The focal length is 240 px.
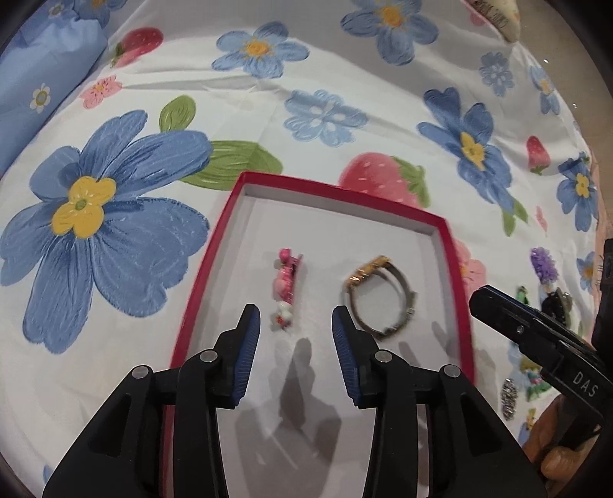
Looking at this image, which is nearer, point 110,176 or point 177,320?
point 177,320

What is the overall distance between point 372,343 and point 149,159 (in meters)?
0.25

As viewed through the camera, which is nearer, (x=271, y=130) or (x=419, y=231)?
(x=419, y=231)

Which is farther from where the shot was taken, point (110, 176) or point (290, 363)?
point (110, 176)

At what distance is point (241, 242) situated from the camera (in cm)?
18.6

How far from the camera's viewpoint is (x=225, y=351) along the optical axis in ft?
0.27

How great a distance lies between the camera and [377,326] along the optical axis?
170mm

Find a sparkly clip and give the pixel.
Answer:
(508,398)

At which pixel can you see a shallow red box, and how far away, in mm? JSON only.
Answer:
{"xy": [215, 249], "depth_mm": 164}

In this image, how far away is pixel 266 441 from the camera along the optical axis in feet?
0.37

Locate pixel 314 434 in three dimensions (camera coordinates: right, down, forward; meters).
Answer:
(0.013, 0.120, 0.122)

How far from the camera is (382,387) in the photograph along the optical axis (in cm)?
6.3

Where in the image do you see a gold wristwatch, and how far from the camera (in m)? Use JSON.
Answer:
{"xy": [379, 299], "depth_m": 0.183}

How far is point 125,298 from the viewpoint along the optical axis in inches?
5.44

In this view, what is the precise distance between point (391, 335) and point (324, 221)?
115mm

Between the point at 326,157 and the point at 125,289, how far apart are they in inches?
9.62

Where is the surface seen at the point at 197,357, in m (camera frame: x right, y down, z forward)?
(-0.037, 0.039, 0.077)

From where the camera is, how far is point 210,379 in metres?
0.07

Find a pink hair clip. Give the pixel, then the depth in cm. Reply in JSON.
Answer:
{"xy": [285, 290], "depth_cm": 16.2}

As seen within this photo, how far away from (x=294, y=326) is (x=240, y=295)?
1.72 inches

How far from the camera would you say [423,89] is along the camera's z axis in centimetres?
30.8
